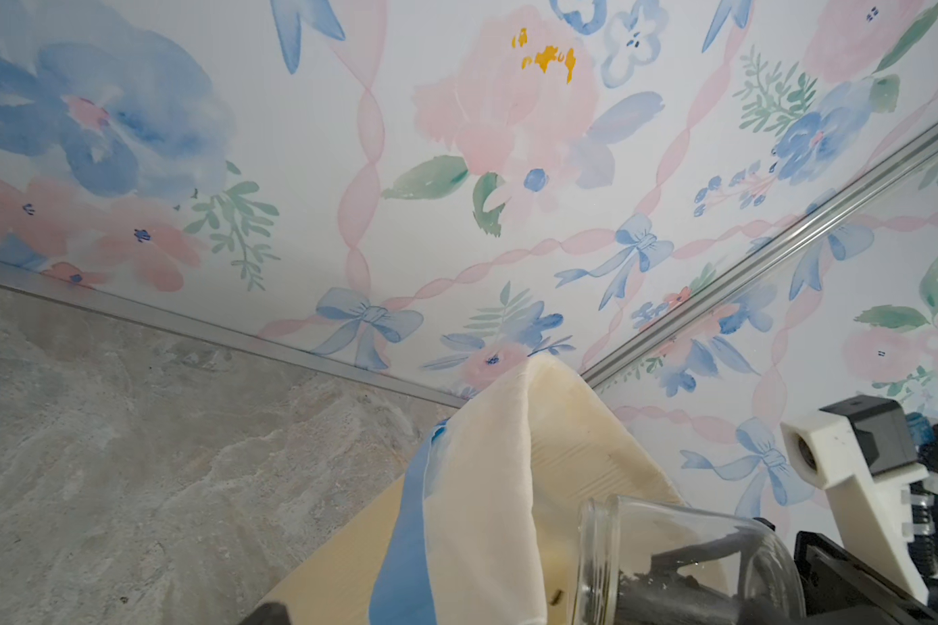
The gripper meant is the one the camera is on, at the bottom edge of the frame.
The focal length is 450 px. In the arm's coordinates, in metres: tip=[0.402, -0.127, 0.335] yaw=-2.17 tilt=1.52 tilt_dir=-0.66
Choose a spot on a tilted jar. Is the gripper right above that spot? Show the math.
Tilted jar: pixel (668, 581)
Where the gripper would land: below the picture
Error right in the picture ≈ 0.131 m
Error up in the picture ≈ 0.082 m
Picture right, in the arm's axes = (cos(yaw), sin(yaw)) = (cos(-2.17), sin(-2.17)) = (-0.564, -0.826)
Picture up, in the arm's axes = (-sin(yaw), cos(yaw)) = (0.826, -0.564)
Move = error right * picture right + error up * picture up = 0.131 * (-0.564, -0.826) + 0.082 * (0.826, -0.564) = (-0.006, -0.154) m
Goal = tip + move = (0.402, -0.127) + (-0.006, -0.154) = (0.396, -0.281) m
Length of the move = sqrt((-0.006)^2 + (-0.154)^2) = 0.154 m
Lined up (within 0.02 m)? 0.154 >= 0.02, so no
